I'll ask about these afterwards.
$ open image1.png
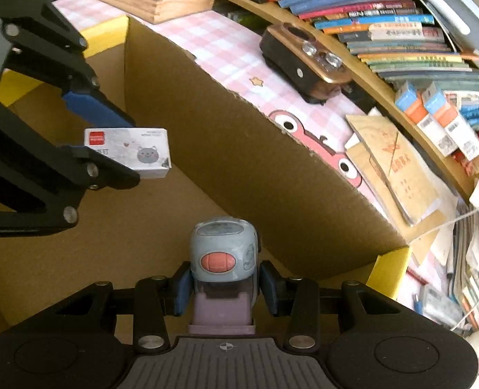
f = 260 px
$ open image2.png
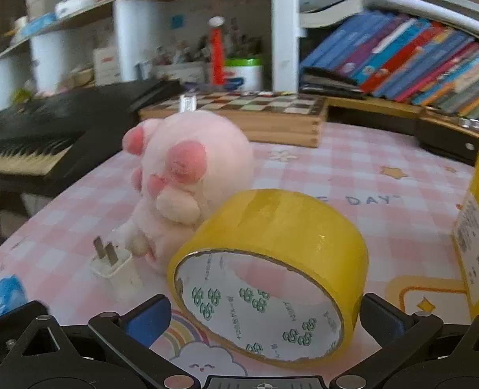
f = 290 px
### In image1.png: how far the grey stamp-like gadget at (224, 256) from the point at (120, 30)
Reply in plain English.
Roughly 6.3 inches in a straight line.

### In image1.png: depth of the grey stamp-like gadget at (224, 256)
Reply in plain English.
Around 4.6 inches.

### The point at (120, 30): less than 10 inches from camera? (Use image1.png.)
Yes

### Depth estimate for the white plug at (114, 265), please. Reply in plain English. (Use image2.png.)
6.7 inches, roughly.

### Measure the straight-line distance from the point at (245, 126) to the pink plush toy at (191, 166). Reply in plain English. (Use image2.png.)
roughly 10.9 inches

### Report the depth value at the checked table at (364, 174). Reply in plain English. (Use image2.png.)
I'd estimate 12.5 inches.

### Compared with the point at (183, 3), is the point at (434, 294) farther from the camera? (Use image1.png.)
No

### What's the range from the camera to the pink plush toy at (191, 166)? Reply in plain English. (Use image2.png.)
I'd say 5.6 inches.

